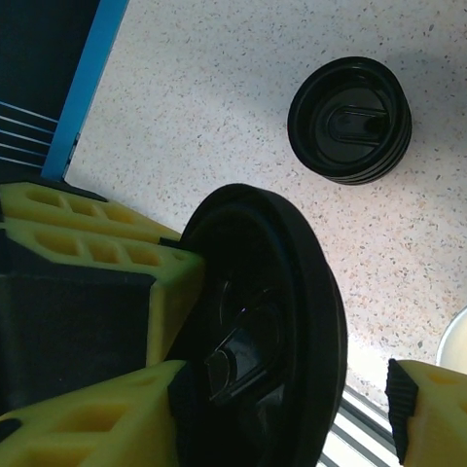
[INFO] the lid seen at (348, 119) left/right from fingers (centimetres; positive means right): 4.7
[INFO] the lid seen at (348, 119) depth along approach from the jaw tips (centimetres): 23.8
